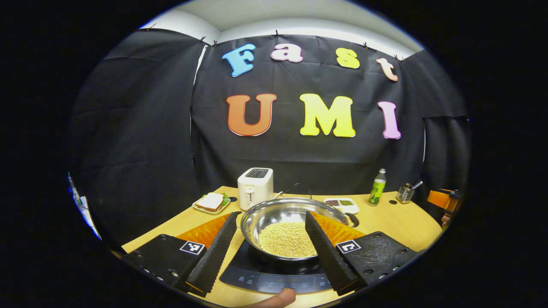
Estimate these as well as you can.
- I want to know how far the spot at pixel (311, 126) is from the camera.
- about 726 mm
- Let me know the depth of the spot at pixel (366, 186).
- about 688 mm
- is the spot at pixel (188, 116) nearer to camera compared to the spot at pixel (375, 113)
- no
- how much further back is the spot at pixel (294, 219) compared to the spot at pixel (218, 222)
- about 297 mm
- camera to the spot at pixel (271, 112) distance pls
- about 740 mm
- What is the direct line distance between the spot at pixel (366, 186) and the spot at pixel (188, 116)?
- about 1281 mm
